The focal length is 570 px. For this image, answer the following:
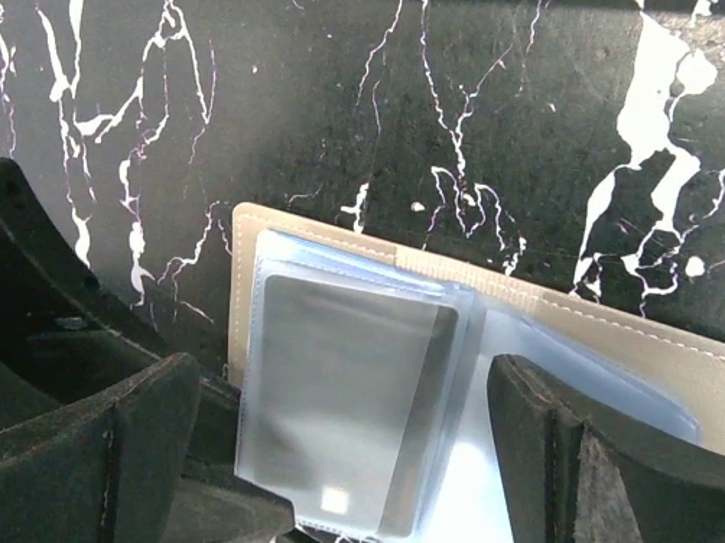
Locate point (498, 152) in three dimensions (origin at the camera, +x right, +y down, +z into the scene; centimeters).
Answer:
(3.5, -3.1, 14.8)

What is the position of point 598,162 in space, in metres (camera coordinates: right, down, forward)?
(0.057, -0.026, 0.137)

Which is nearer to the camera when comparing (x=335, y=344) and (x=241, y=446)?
(x=335, y=344)

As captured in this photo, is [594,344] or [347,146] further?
[347,146]

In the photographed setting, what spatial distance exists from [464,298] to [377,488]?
2.73 inches

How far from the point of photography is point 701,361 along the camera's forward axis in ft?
0.436

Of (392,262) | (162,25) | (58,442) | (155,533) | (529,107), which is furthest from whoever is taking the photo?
(162,25)

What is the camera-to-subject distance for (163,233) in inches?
8.48

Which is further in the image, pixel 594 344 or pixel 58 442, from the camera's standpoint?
pixel 594 344

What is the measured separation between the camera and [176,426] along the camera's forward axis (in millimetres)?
130

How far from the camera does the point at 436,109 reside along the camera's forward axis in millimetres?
154

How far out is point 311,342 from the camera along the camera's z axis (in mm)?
174

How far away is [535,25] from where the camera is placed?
0.137 metres

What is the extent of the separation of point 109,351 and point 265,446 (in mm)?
63

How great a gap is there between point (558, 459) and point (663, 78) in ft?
0.290

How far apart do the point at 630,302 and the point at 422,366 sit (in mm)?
57

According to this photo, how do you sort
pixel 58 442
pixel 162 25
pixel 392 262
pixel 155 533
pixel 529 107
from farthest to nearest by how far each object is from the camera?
pixel 162 25 → pixel 392 262 → pixel 529 107 → pixel 155 533 → pixel 58 442

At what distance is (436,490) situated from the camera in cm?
17.0

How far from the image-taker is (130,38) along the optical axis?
0.658 feet

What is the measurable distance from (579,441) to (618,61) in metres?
0.090

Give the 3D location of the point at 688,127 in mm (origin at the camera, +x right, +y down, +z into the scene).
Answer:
(73, -32, 127)

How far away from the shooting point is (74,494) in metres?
0.085

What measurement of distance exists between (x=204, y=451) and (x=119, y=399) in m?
0.090
